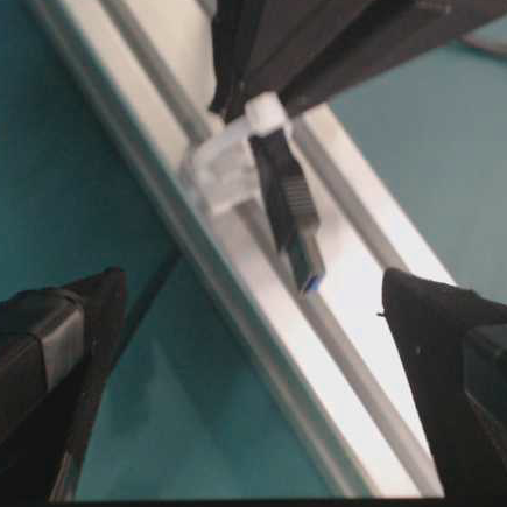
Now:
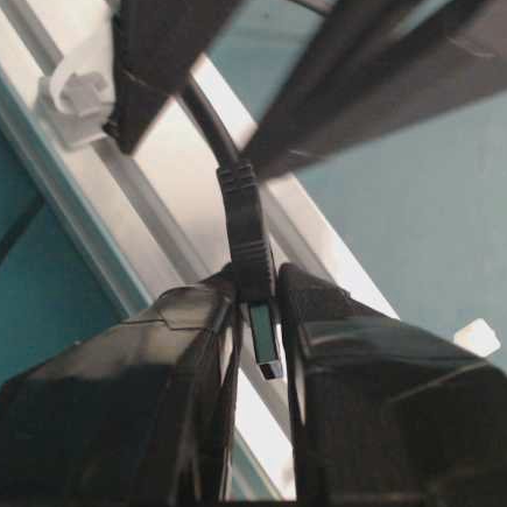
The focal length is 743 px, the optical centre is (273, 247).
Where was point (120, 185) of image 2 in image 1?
[254, 244]
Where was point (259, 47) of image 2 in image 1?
[373, 94]
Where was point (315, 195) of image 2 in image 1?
[427, 242]
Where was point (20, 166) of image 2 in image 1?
[156, 216]
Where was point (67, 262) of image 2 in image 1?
[199, 309]
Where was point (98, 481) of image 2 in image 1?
on the gripper
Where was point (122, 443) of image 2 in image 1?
on the gripper
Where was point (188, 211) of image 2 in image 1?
hidden
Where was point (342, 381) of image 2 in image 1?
on the gripper
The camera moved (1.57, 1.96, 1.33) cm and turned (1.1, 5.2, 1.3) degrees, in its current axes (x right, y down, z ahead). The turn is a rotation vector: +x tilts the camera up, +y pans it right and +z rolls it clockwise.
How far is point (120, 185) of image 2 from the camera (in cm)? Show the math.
In image 1: (254, 244)
Lens distortion: small
With the camera's turn undone = (254, 244) rotated by (-1.1, -5.2, -1.3) degrees = (186, 260)
Disparity in y = 260 − 185 = 75 px
Pixels from centre = 260 − 247 = 13 px
Depth = (focal length × move down − pixels from centre × move ahead) ÷ disparity = (743 × 1.96 − 13 × 1.33) ÷ 75 = (1456.28 − 17.29) ÷ 75 = 1438.99 ÷ 75 = 19.2 cm
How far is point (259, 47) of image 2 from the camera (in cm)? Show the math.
In image 1: (373, 94)
Lens distortion: small
With the camera's turn undone = (373, 94) rotated by (-1.1, -5.2, -1.3) degrees = (301, 109)
Disparity in y = 109 − 47 = 62 px
Pixels from centre = 109 − 247 = -138 px
Depth = (focal length × move down − pixels from centre × move ahead) ÷ disparity = (743 × 1.96 − (-138) × 1.33) ÷ 62 = (1456.28 − (-183.54)) ÷ 62 = 1639.82 ÷ 62 = 26.4 cm
